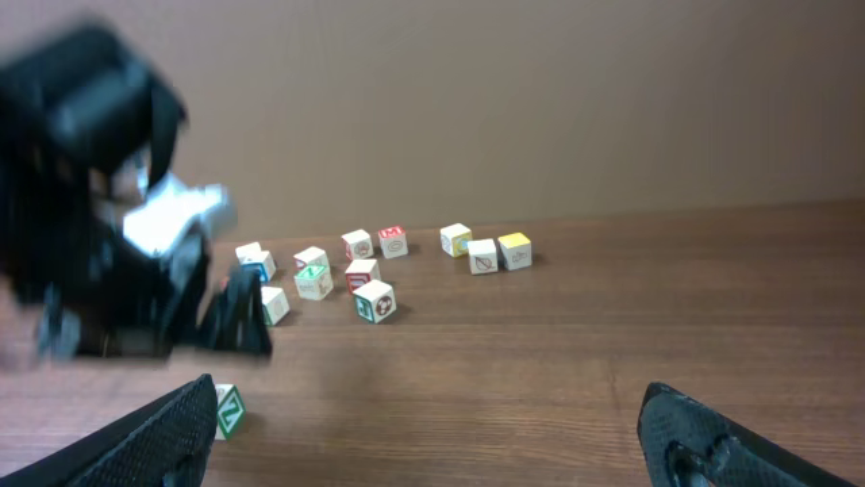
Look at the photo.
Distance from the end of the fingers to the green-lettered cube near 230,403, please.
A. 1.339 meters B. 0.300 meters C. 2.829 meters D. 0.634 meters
B
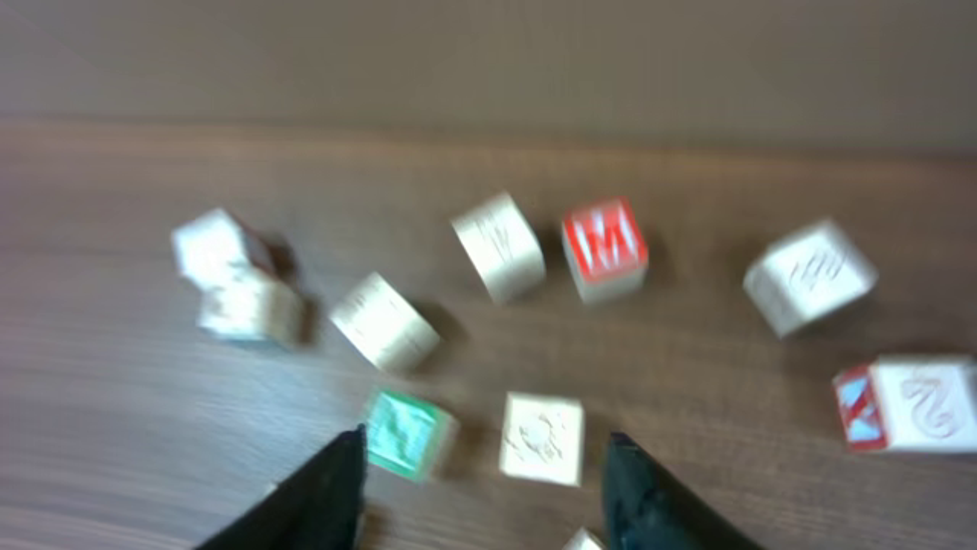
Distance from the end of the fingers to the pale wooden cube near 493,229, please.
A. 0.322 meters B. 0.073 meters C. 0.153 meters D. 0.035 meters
C
